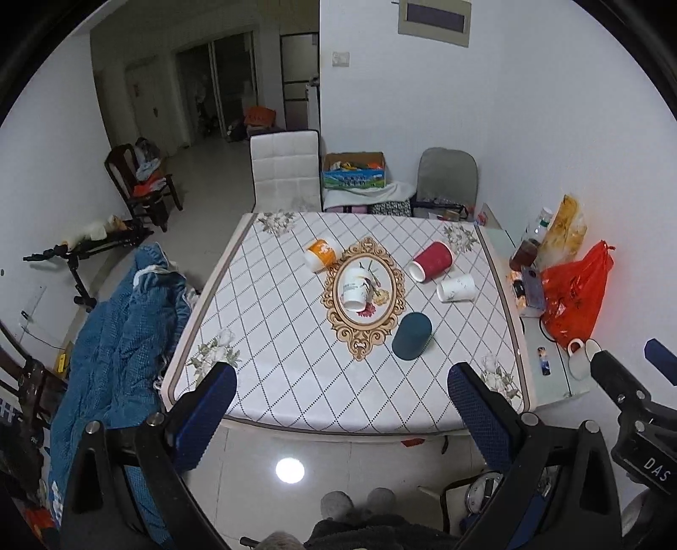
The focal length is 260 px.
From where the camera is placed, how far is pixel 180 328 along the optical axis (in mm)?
1010

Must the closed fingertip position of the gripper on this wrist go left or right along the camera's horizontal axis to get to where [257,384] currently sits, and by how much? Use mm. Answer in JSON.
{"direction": "left", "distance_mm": 184}

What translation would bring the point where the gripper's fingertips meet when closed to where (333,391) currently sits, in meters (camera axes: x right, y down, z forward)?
(-0.016, 0.181, 0.388)

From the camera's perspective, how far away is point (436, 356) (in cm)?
56.8

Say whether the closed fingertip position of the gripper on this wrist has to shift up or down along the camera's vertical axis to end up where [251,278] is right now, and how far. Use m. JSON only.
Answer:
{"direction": "up", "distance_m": 0.064}

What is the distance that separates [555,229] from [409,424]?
0.789 metres

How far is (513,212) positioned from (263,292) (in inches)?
47.26

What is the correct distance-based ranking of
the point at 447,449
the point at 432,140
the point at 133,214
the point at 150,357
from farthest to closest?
the point at 133,214
the point at 432,140
the point at 447,449
the point at 150,357

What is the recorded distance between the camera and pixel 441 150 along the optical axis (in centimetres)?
133.2

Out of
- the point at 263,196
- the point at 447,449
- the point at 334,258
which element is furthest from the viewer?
the point at 263,196

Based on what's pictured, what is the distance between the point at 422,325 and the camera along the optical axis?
495mm

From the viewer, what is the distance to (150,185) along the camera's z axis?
180.1 centimetres

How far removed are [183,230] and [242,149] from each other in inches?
82.68

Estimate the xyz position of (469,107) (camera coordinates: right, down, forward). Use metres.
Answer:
(0.739, -1.053, 1.092)

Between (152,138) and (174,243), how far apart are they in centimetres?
325.8

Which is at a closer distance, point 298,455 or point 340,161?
point 298,455

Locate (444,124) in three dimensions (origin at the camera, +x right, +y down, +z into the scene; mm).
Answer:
(608, -969, 1216)

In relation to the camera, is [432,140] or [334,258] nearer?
[334,258]

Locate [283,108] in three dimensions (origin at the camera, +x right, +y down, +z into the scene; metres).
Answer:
(-0.944, -2.955, 3.408)

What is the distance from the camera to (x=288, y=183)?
147.1 centimetres

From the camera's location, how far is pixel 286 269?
0.741m

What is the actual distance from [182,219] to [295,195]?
1587 mm

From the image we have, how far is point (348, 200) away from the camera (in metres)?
1.415

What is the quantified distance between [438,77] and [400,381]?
1.508m

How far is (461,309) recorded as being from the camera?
654mm

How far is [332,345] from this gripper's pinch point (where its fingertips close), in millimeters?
470

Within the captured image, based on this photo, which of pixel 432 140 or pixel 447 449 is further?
pixel 432 140
